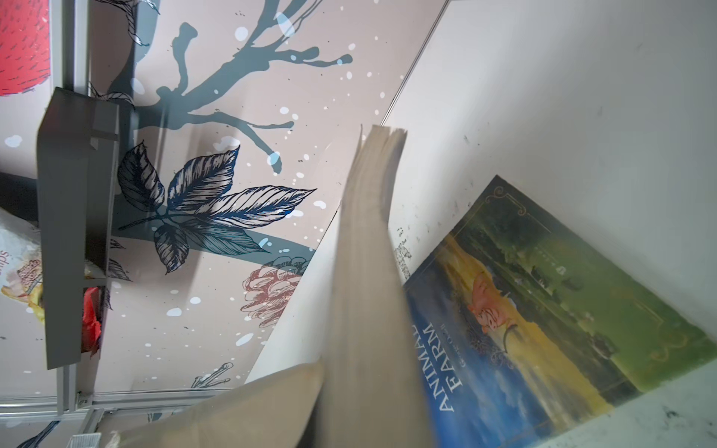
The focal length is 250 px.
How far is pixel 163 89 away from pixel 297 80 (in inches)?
8.00

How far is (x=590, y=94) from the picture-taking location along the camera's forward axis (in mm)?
189

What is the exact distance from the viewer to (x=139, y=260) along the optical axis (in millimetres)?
533

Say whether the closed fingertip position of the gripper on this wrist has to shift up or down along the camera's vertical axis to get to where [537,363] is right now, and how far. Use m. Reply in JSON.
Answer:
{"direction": "down", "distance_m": 0.037}

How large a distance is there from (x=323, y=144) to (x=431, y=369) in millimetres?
399

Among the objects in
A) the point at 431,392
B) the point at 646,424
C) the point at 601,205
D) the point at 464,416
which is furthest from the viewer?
the point at 431,392

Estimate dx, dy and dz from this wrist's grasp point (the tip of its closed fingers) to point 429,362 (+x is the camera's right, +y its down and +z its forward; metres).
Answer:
(0.068, 0.073, 0.140)

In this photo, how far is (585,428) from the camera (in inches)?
5.80

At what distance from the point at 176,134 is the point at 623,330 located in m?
0.568

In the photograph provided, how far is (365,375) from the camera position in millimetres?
87

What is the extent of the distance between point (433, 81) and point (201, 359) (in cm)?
90.4

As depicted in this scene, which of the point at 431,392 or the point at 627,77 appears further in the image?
the point at 431,392

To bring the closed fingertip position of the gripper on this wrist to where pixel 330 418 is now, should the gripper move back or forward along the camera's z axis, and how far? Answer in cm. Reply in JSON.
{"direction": "back", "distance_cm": 3.1}

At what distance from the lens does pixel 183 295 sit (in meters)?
0.612

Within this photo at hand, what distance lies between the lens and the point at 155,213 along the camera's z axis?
1.602 ft

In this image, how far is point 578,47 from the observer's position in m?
0.205

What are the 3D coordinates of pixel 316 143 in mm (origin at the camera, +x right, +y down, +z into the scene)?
(-78, -141, 490)

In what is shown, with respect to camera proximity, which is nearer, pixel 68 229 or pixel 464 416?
pixel 464 416

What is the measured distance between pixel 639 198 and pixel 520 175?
78mm

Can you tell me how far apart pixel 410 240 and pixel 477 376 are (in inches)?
6.12

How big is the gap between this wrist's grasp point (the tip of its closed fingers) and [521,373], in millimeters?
143

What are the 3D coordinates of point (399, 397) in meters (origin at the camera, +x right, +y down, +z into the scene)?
(0.014, 0.053, 0.081)

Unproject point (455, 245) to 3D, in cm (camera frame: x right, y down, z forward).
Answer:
(9.7, 2.2, 24.5)

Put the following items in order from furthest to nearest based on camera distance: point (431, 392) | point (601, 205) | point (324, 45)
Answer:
point (324, 45) → point (431, 392) → point (601, 205)

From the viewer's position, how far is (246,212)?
535mm

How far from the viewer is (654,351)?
0.128 metres

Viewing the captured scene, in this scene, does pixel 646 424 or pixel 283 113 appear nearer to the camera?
pixel 646 424
